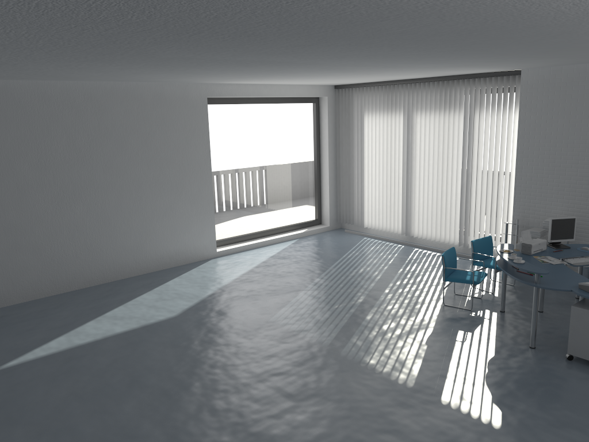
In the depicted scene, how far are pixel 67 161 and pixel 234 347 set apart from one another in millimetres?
4049

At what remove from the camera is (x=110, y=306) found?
733 cm

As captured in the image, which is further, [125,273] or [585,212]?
[125,273]

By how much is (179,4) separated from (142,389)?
150 inches

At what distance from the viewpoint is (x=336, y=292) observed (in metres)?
7.64

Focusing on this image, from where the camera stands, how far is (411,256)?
934 centimetres

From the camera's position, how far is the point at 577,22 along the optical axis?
11.7 ft

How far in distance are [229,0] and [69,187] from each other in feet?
20.1

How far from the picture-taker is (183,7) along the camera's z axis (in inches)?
106

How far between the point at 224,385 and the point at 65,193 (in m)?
4.37

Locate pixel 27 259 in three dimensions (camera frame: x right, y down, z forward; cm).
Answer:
(-395, 57, 755)

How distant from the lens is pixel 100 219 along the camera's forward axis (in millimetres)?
8181

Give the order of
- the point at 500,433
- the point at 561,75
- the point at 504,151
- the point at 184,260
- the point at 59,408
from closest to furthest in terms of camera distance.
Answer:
the point at 500,433 → the point at 59,408 → the point at 561,75 → the point at 504,151 → the point at 184,260

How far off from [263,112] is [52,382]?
668cm

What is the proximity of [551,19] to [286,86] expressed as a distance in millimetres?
7197

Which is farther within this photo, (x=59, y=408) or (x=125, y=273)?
(x=125, y=273)

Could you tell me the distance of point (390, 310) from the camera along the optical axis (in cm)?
687

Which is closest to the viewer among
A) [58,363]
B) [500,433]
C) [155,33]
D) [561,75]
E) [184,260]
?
[155,33]

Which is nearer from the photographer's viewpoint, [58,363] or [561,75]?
[58,363]

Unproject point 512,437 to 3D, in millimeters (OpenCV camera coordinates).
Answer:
(1783, 1764, 4166)

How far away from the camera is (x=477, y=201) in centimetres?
896

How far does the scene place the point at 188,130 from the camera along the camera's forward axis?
896 cm

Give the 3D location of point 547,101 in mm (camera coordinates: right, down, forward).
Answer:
(3837, -1807, 7724)
